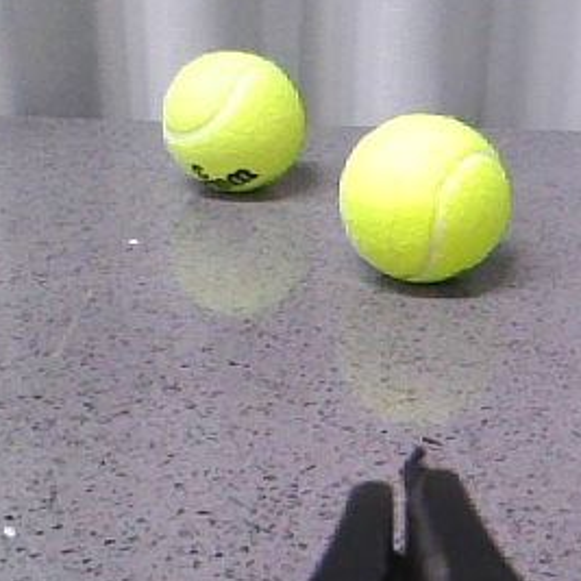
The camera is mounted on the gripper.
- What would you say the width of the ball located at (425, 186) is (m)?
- 0.07 meters
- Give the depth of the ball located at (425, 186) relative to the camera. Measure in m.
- 0.40 meters
